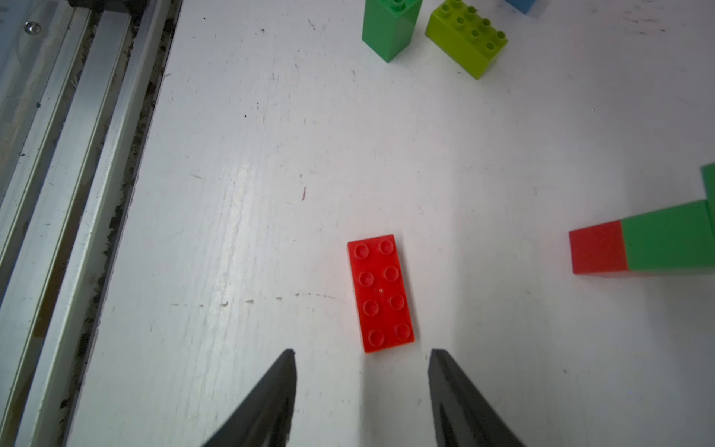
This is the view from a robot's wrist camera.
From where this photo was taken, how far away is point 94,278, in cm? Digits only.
16.4
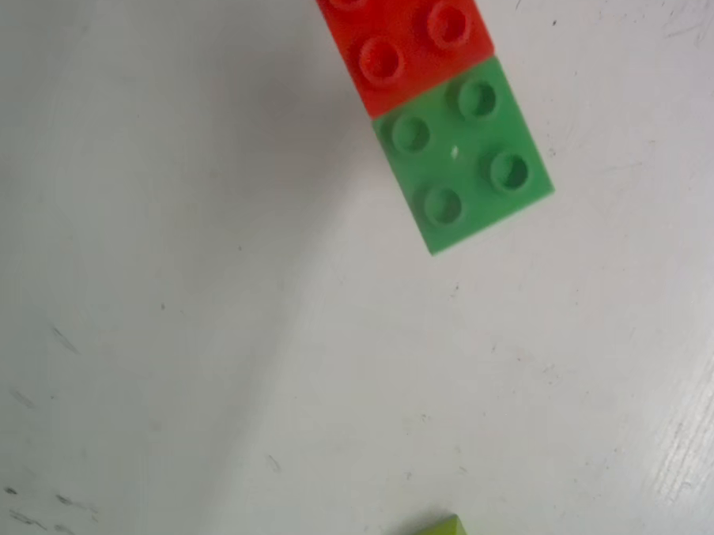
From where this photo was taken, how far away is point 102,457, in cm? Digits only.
29.9
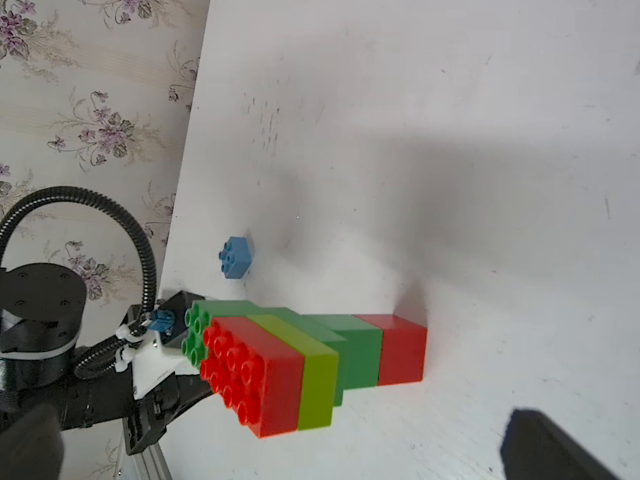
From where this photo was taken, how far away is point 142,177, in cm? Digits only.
76.7
